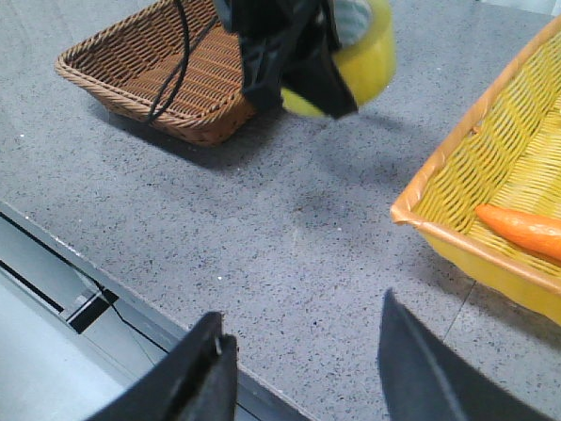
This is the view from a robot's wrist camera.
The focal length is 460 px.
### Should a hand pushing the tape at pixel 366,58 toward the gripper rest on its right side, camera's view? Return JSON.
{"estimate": "yes"}

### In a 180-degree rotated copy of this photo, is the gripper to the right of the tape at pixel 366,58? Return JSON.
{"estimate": "yes"}

